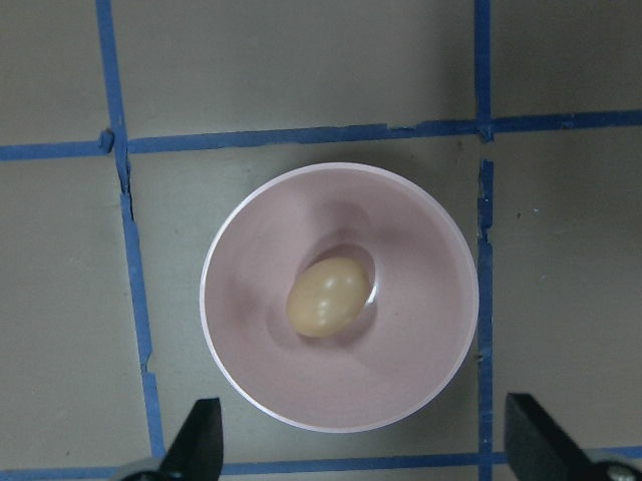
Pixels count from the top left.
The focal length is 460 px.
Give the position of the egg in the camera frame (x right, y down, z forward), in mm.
(2, 33, 278)
